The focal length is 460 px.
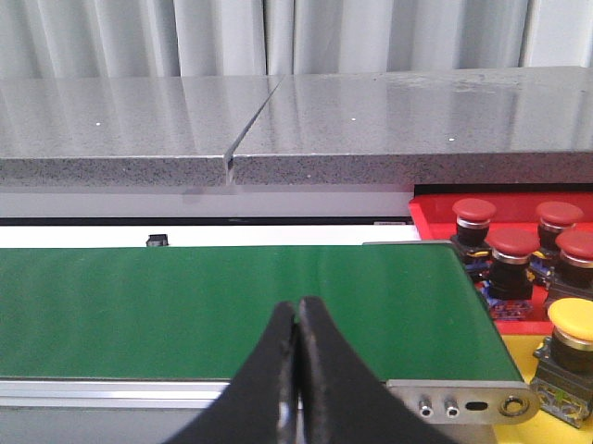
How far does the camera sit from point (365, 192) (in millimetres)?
557

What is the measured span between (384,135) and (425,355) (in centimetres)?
36.7

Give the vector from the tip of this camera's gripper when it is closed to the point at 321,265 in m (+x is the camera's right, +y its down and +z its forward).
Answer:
(0.019, 0.011, 0.241)

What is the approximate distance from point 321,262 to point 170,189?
283 mm

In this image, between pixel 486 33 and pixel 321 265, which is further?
pixel 486 33

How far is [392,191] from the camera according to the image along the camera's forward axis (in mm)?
550

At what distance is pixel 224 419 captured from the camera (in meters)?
0.066

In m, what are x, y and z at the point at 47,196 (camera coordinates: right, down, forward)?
(-0.317, -0.019, 0.592)

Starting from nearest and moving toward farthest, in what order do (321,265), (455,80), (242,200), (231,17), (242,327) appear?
1. (242,327)
2. (321,265)
3. (242,200)
4. (455,80)
5. (231,17)

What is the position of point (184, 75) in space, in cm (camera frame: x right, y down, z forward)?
(-26.4, -33.1, 111.4)

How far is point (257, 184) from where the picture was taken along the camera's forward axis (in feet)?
1.795

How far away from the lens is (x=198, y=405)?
0.853ft

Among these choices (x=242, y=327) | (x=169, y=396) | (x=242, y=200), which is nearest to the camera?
(x=169, y=396)

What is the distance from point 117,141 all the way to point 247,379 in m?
0.590

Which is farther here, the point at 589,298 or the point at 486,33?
the point at 486,33

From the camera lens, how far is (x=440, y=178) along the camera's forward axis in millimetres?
526

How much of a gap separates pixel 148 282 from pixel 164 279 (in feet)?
0.038

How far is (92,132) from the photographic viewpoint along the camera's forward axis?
2.122 ft

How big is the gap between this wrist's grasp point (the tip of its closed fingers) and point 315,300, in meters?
0.011

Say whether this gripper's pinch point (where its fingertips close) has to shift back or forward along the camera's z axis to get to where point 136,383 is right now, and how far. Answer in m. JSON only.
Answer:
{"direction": "forward", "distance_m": 0.143}

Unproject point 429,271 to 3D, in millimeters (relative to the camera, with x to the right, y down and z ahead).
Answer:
(102, 45, 345)

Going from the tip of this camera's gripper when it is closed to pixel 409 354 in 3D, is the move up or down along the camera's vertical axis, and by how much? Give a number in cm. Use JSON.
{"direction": "down", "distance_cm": 5.2}

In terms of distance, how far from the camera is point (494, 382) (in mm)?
246

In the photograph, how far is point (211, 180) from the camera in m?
0.548

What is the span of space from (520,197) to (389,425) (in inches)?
21.17

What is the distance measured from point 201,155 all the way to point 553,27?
2.898ft
